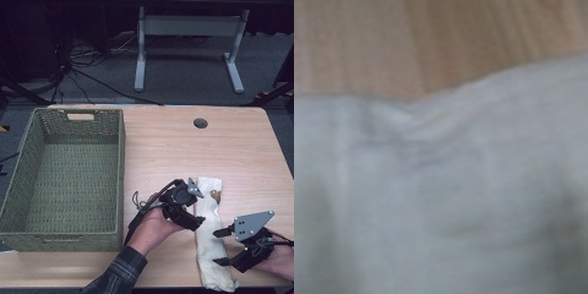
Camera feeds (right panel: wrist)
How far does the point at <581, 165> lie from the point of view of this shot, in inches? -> 5.2 inches.
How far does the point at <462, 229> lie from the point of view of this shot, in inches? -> 5.0 inches.
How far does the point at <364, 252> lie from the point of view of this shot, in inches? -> 4.9 inches.
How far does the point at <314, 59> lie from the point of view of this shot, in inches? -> 5.8 inches.
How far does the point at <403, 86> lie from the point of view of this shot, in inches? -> 5.7 inches.
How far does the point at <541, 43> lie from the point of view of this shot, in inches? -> 5.9 inches.
